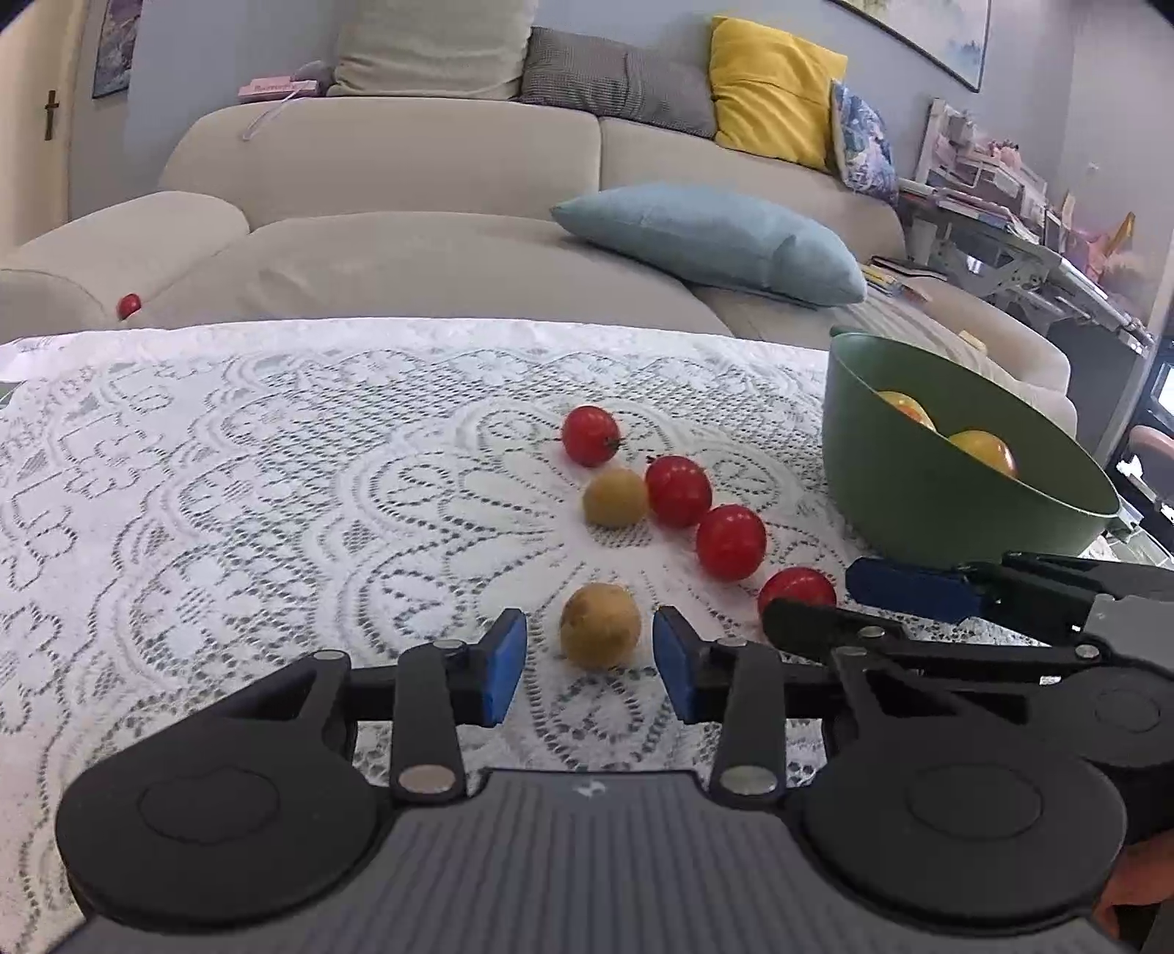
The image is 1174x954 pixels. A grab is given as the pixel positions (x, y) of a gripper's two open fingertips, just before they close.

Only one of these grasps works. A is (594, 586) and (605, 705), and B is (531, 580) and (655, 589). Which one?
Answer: A

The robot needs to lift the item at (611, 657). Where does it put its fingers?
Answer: [[527, 634], [663, 645]]

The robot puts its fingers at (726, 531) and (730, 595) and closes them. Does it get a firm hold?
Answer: Yes

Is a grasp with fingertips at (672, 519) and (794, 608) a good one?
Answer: No

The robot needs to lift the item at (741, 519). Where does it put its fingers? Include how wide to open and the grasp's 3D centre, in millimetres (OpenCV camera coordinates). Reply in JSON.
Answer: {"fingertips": [[689, 533], [759, 591]], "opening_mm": 41, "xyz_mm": [56, 29, 224]}

